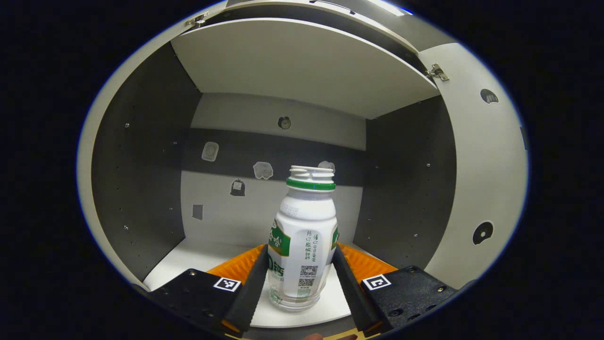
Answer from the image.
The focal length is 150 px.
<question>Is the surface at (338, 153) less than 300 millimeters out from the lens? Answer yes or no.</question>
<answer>no</answer>
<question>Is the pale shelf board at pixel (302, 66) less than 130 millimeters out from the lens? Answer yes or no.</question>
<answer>no</answer>
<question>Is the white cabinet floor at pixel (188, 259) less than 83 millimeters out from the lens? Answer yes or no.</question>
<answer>no</answer>
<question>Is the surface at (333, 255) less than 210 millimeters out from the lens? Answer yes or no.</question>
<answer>yes</answer>
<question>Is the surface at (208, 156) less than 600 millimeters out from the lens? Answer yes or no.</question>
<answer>yes</answer>
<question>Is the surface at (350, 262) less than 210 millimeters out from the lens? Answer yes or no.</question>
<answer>yes</answer>
